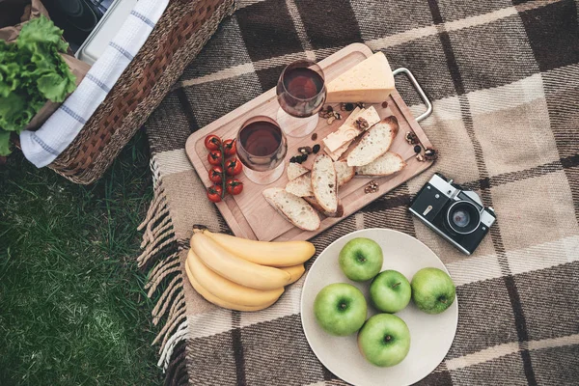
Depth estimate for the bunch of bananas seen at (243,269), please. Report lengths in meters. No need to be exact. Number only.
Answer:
1.2
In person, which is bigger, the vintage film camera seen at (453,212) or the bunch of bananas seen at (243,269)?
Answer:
bunch of bananas
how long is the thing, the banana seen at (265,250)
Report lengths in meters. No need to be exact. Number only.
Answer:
0.2
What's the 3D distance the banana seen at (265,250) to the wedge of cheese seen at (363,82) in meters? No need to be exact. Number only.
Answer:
0.3
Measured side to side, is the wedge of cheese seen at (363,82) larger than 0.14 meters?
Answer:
no
